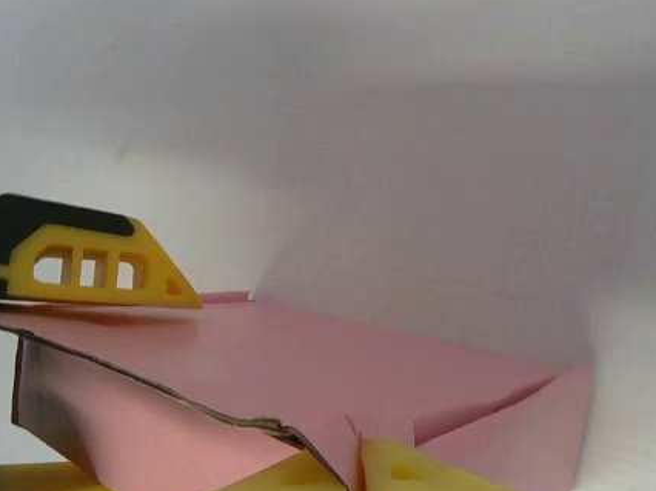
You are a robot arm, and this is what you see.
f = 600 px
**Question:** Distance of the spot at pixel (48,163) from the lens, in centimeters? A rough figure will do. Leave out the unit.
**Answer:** 41

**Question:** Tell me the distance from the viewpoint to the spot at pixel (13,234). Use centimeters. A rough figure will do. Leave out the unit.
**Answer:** 16

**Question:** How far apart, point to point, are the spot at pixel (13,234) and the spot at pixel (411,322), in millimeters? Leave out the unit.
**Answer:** 134

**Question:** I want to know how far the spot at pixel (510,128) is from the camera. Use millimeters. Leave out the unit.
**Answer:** 208

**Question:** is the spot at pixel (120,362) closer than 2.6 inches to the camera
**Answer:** no

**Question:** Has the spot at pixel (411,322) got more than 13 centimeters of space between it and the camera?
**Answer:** yes

